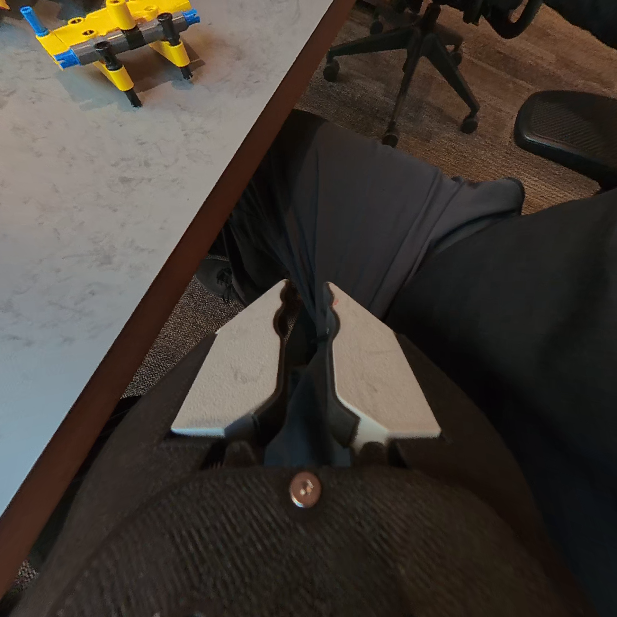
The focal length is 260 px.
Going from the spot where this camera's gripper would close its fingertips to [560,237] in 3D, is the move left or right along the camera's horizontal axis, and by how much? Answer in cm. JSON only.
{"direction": "right", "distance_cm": 13.9}

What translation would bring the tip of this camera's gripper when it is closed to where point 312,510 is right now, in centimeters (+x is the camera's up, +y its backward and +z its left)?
(-5.2, 10.5, -0.1)

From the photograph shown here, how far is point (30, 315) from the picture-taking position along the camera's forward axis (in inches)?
4.13

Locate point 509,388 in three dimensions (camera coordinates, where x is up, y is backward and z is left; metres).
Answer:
(-0.039, -0.125, -0.097)

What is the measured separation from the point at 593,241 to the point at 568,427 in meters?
0.090

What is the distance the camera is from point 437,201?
254 mm

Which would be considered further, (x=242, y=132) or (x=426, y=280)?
(x=426, y=280)

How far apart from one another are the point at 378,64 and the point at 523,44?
865mm

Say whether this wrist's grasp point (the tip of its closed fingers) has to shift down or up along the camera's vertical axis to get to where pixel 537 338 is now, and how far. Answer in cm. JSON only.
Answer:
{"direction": "down", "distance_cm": 2.9}

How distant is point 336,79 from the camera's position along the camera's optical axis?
1.107m

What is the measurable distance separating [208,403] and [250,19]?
0.768 feet

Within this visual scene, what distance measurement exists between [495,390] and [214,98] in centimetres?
21.9

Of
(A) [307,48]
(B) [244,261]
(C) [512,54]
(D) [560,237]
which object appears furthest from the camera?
(C) [512,54]

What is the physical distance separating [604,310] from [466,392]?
0.223 ft

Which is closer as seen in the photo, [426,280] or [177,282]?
[177,282]

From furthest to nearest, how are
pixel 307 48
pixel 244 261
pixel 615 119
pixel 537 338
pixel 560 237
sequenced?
pixel 244 261, pixel 615 119, pixel 307 48, pixel 560 237, pixel 537 338

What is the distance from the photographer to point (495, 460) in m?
0.058

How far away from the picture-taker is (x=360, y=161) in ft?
0.876

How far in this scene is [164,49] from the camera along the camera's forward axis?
0.450ft

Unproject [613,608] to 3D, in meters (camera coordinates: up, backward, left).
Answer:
(-0.106, -0.091, -0.108)

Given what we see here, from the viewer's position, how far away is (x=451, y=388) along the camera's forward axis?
75 millimetres

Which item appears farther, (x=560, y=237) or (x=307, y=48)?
(x=307, y=48)

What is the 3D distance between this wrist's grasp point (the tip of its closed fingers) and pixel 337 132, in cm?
21.6

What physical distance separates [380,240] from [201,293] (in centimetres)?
68.2

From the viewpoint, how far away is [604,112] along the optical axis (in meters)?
0.249

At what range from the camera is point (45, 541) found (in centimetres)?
23.8

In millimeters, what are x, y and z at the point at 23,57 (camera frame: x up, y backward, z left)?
(131, -135, 149)
